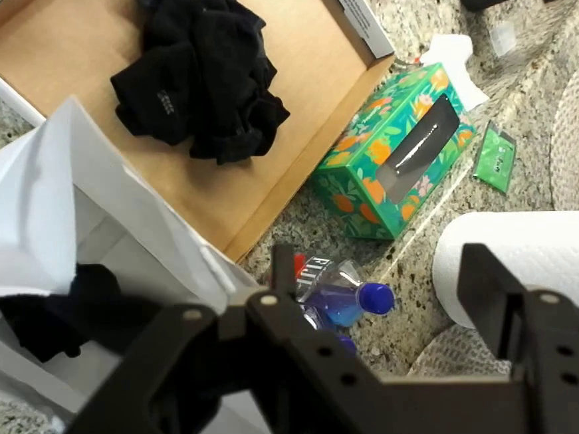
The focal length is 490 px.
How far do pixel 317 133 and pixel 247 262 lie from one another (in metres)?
0.191

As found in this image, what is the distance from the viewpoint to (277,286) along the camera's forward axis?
0.444 ft

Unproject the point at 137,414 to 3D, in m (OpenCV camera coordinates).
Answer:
(-0.027, 0.035, 0.085)

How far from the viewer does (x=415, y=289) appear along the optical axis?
0.593 metres

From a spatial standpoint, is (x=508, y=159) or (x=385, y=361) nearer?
(x=385, y=361)

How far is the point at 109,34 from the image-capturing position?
19.61 inches

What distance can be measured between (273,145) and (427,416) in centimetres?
53.5

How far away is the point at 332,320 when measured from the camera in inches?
20.44

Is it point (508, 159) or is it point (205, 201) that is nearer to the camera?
point (205, 201)

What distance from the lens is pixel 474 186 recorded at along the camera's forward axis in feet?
2.149

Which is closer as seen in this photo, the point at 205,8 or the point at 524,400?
the point at 524,400

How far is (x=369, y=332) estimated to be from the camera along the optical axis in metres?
0.553

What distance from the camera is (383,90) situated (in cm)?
69.3

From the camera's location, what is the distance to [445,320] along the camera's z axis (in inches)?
24.54

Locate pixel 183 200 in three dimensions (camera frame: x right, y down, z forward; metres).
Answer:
(-0.118, -0.018, 0.543)

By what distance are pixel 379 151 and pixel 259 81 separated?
165mm

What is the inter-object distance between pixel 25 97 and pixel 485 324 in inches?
18.08

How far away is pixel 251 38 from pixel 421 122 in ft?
0.793

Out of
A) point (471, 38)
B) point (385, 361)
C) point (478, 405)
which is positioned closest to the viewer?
point (478, 405)

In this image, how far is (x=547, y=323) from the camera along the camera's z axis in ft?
0.366

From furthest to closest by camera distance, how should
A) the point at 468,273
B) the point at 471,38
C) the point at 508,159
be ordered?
the point at 471,38 > the point at 508,159 > the point at 468,273

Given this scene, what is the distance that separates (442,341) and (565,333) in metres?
0.549

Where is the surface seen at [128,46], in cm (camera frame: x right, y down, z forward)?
(-16.6, -17.6, 50.9)
